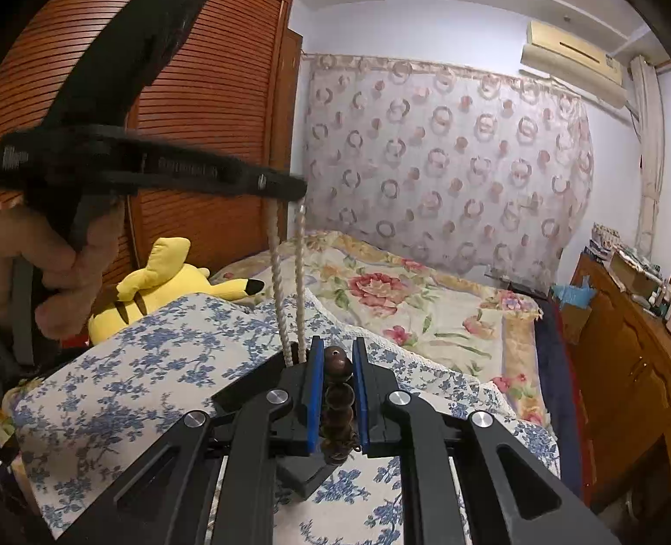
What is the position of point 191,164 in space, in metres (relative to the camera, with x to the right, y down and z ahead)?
(-0.049, -0.037, 0.076)

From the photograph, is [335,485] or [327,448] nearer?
[327,448]

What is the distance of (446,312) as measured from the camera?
1008 millimetres

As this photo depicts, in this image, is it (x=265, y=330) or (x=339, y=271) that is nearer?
(x=265, y=330)

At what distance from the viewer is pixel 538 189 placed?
1419 mm

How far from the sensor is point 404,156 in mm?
1816

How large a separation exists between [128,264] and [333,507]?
95.4 centimetres

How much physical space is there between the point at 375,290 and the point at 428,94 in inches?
60.00

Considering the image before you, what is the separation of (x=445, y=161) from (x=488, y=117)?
0.487 m

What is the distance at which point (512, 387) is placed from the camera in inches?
24.67

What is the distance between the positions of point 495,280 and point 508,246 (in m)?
0.304

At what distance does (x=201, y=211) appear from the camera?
968 millimetres

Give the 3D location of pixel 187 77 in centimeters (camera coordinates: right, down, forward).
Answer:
(-53.1, -70.3, 65.4)

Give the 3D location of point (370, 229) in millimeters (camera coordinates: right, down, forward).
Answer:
(285, -351, 2162)

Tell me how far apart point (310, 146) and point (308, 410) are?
91.67 inches

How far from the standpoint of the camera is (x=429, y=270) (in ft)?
4.288

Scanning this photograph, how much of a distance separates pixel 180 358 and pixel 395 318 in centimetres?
76.3

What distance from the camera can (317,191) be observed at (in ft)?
7.371

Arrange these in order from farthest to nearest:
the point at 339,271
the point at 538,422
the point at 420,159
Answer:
the point at 420,159 > the point at 339,271 > the point at 538,422

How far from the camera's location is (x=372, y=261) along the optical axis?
135.8cm

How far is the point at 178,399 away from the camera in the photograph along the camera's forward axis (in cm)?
26.8

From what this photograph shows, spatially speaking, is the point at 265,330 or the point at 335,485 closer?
the point at 335,485

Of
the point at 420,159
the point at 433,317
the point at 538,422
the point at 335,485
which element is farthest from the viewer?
the point at 420,159
